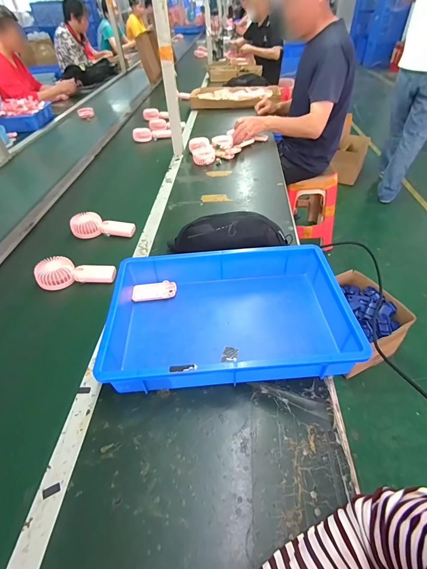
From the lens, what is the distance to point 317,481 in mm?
395

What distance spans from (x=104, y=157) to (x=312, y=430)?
1.320m

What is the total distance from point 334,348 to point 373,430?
0.782 metres

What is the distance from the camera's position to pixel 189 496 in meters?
0.390

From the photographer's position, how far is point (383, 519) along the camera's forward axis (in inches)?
11.20

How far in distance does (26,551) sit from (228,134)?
4.404 ft

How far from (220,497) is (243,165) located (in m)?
1.073

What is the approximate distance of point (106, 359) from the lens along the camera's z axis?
47.4 cm

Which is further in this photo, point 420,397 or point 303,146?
point 303,146

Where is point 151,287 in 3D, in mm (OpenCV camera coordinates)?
(-140, 6, 660)

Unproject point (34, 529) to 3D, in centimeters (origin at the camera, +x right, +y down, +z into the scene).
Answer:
(-22.7, 31.2, 37.3)

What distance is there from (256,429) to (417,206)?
2318mm

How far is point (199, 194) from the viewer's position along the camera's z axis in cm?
100.1

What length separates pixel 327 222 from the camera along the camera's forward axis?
5.494 ft

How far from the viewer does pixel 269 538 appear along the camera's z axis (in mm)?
355

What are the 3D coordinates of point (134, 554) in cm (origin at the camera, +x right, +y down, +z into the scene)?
(-9.5, 32.6, 34.9)

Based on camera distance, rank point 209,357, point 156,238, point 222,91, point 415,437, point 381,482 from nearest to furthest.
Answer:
point 209,357
point 156,238
point 381,482
point 415,437
point 222,91

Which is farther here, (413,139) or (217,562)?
(413,139)

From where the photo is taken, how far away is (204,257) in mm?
653

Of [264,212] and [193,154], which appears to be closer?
[264,212]

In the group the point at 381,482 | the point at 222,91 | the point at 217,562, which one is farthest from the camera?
the point at 222,91

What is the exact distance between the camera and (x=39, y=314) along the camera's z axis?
648 mm

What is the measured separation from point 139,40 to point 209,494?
102.49 inches
